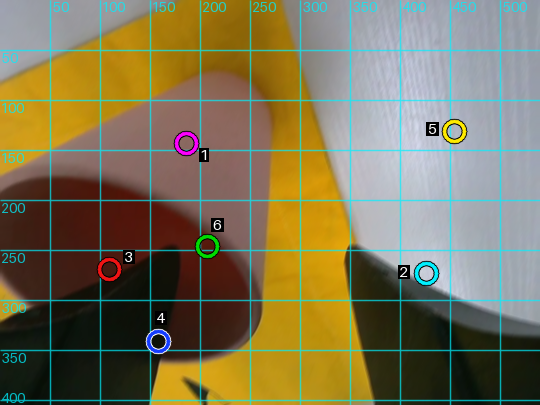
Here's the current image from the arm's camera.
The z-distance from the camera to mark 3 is 0.133 metres.
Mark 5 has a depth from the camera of 0.190 metres.
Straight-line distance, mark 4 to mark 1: 0.072 metres.
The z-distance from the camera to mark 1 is 0.099 metres.
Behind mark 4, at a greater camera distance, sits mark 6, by 0.035 metres.
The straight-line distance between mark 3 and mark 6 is 0.042 metres.
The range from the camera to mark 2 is 0.245 metres.
